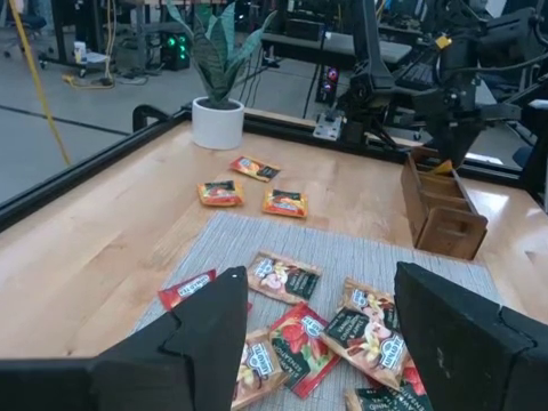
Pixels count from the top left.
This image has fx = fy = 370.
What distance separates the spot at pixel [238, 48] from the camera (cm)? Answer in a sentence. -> Its depth is about 64.6cm.
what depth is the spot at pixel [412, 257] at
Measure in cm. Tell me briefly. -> Depth: 45.7cm.
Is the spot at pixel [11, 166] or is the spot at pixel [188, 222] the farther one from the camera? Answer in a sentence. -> The spot at pixel [11, 166] lies farther out.
